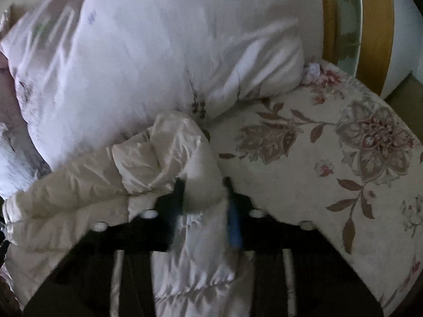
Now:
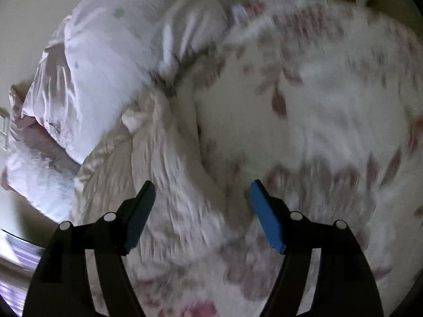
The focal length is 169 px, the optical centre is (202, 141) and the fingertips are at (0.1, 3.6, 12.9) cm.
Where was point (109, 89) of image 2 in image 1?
[122, 83]
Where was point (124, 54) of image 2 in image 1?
[178, 44]
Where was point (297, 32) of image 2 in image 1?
[374, 144]
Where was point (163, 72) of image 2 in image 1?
[212, 101]
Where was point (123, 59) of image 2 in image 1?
[173, 51]
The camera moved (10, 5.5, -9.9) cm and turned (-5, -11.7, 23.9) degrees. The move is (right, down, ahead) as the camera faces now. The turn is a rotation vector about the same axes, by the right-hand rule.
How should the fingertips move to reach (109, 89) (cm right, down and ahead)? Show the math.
In image 1: (122, 83)
Lens distortion: too large to triangulate
Estimated depth ≈ 26.9 cm
Right of the camera ≈ -17.2 cm
Down from the camera ≈ -9.6 cm
From the fingertips = (right, down, depth) - fingertips = (-17.2, -9.6, 26.9) - (0.1, 3.6, 12.9) = (-17.3, -13.2, 14.0) cm
Would closing now pinch that exact spot? no
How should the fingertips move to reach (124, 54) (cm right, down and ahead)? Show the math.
In image 1: (178, 44)
Lens distortion: too large to triangulate
Estimated depth ≈ 23.9 cm
Right of the camera ≈ -13.3 cm
Down from the camera ≈ -14.9 cm
From the fingertips = (right, down, depth) - fingertips = (-13.3, -14.9, 23.9) - (0.1, 3.6, 12.9) = (-13.4, -18.5, 11.0) cm
Would closing now pinch that exact spot? no
